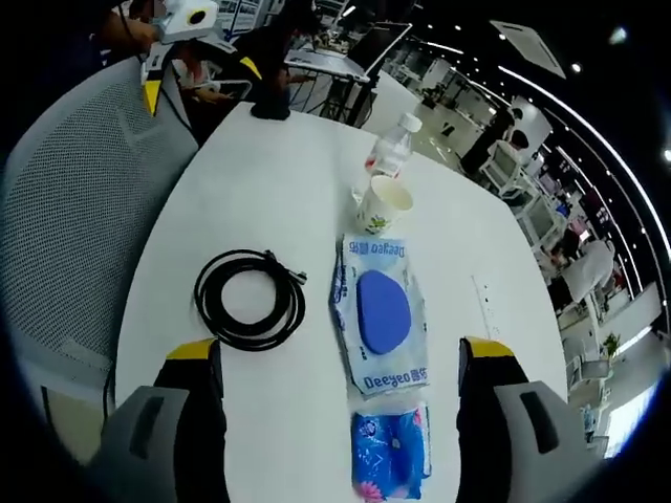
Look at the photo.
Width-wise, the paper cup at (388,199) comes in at 6 cm.
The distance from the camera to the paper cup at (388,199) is 30 cm.
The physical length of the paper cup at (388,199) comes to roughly 9 cm.
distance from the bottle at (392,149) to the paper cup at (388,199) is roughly 8 cm
